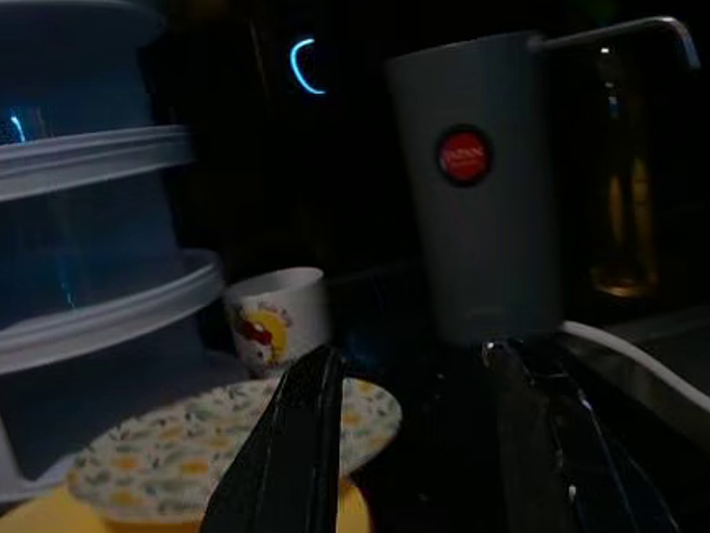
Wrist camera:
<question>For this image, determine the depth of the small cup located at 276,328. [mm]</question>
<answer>About 531mm.</answer>
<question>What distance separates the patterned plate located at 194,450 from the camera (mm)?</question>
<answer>About 396mm.</answer>
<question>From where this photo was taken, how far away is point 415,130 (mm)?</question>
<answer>About 521mm.</answer>
